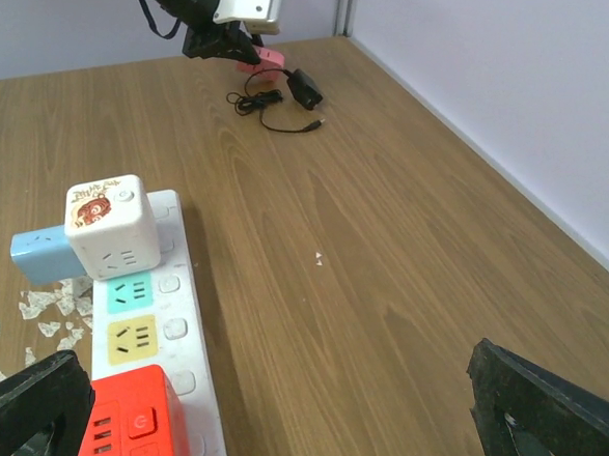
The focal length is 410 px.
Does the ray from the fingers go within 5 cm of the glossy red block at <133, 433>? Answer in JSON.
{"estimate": false}
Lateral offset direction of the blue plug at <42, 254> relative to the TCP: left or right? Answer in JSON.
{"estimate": "left"}
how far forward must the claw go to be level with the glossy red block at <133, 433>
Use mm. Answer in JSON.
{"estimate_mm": 59}
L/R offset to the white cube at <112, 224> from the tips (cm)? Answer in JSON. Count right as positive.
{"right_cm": -12}
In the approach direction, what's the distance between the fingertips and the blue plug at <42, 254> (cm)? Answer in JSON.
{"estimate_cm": 18}
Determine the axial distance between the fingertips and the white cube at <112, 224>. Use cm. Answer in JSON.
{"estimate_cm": 19}
